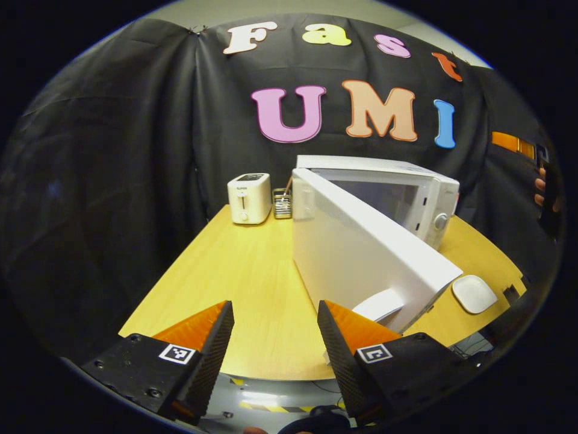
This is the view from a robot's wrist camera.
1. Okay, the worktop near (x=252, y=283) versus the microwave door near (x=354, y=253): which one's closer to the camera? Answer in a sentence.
From the camera's viewpoint, the closer of the worktop near (x=252, y=283) and the microwave door near (x=354, y=253) is the microwave door.
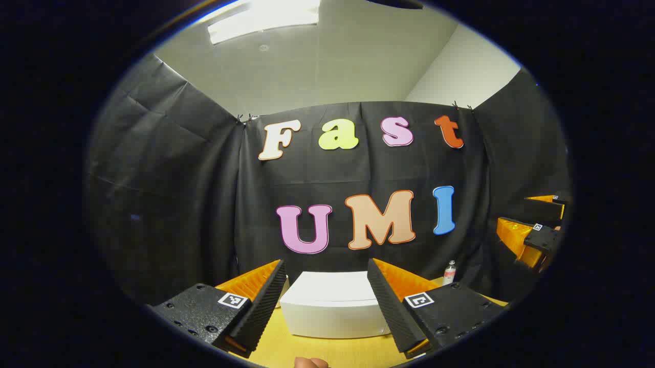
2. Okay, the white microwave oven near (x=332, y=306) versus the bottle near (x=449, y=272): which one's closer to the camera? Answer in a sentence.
From the camera's viewpoint, the closer of the white microwave oven near (x=332, y=306) and the bottle near (x=449, y=272) is the white microwave oven.
